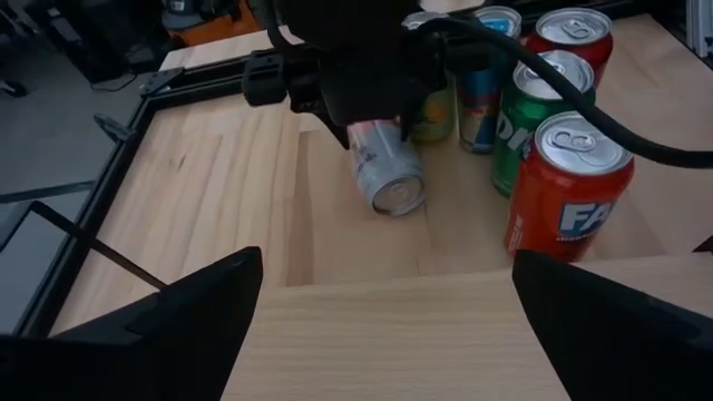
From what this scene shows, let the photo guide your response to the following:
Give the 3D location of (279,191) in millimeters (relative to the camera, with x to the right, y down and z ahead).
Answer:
(-91, -14, 411)

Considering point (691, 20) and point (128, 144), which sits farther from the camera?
point (128, 144)

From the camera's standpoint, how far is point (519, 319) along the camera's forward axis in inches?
9.48

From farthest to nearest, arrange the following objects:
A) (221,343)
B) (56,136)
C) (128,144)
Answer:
(56,136) → (128,144) → (221,343)

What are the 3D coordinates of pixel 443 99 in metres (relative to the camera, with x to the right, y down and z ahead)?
(0.085, -0.105, 0.362)

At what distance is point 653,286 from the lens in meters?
0.236

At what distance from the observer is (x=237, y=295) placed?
0.089 metres

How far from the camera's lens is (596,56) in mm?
278

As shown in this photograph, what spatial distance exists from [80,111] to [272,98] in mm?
2781

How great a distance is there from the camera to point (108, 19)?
227.5 centimetres

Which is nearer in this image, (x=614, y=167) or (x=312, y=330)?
(x=614, y=167)

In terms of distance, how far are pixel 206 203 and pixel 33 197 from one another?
6.987 feet

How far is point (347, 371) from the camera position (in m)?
0.241

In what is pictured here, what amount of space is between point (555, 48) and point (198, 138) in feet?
1.444

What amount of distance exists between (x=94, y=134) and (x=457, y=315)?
2582 mm

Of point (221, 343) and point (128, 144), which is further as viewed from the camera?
point (128, 144)

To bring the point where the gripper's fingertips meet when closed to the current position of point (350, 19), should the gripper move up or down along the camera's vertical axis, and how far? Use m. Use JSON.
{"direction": "up", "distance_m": 0.112}

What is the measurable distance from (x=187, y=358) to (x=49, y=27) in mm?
3175

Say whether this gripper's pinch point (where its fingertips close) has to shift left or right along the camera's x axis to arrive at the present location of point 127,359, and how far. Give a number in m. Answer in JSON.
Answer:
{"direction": "left", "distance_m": 0.044}

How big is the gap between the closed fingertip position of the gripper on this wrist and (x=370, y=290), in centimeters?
17.1

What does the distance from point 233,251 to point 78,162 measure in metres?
2.208

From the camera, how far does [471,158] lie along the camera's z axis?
383 millimetres

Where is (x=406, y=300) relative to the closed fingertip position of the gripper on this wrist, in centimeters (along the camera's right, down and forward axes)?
(2.4, 5.2, 15.4)

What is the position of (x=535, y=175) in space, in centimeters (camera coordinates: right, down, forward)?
(11.4, -1.8, 23.2)

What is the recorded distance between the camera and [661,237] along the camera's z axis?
29.5 cm

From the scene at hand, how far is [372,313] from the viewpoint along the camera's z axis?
26.3 centimetres

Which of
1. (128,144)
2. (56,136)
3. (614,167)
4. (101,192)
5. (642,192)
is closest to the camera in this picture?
(614,167)
